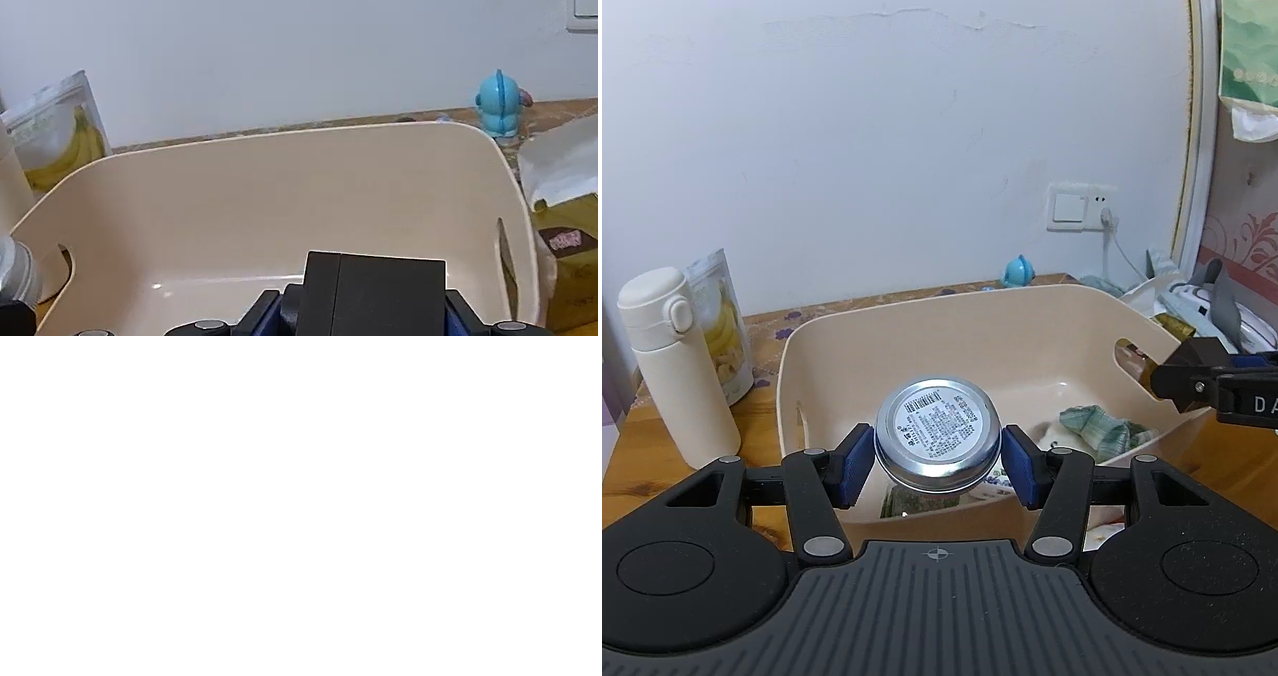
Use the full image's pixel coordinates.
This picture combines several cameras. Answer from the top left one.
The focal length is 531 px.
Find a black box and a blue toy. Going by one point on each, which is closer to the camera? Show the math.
Black box: at (370, 324), depth ~ 12.1 cm
Blue toy: at (498, 105), depth ~ 52.2 cm
Compare the depths: 12.1 < 52.2
Closer: black box
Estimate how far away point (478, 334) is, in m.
0.106
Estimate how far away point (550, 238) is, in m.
0.292
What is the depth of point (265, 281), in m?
0.387
